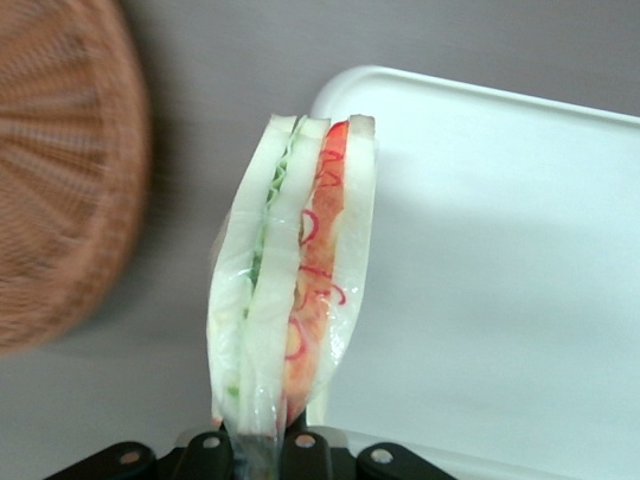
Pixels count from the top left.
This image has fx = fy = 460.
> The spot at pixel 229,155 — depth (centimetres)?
It's 28.8 centimetres away.
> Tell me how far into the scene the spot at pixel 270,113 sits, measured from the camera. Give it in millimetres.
I'd say 280 millimetres.
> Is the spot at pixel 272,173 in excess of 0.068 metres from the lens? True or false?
true
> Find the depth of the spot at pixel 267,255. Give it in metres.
Estimated at 0.132 metres.
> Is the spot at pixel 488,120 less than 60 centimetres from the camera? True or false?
true
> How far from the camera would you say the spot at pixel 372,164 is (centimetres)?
15.5 centimetres from the camera.
